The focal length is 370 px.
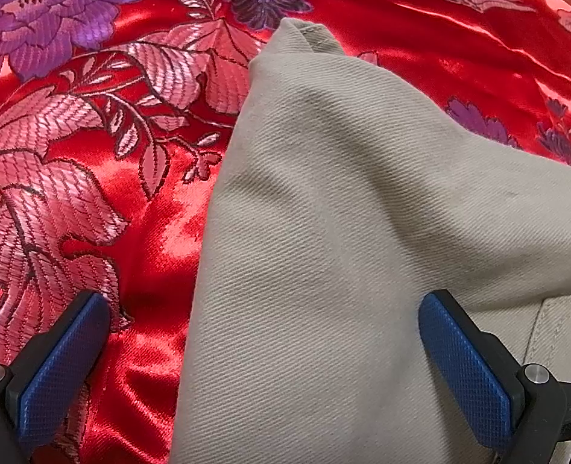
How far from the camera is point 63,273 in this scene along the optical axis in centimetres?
9.5

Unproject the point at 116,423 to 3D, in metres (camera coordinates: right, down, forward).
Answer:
(-0.043, 0.052, 0.082)

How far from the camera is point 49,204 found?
10.2 cm

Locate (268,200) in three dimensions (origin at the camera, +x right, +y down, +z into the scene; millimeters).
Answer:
(-5, -8, 100)

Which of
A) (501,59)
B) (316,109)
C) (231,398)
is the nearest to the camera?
(231,398)

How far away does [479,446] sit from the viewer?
0.09 m

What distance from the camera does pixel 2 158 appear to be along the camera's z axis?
0.342 feet

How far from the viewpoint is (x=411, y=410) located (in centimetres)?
9.0

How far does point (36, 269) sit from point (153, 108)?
7.3 centimetres

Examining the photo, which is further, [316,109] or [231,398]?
[316,109]

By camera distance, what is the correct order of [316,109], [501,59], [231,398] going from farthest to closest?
[501,59]
[316,109]
[231,398]

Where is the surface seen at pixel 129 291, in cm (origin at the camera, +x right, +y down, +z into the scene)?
(-4.4, 1.8, 9.8)

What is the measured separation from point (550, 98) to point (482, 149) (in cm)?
13.6

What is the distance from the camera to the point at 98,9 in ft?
0.48

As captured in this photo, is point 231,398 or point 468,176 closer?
point 231,398

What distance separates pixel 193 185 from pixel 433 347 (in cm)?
8.8

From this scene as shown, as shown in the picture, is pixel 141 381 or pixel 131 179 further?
pixel 131 179

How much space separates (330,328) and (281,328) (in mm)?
12

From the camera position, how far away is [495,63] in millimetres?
190

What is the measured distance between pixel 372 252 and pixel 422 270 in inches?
0.72

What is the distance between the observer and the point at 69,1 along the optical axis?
148 millimetres

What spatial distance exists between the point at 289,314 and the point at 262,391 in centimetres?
2.0

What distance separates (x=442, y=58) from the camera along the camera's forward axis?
0.18 metres
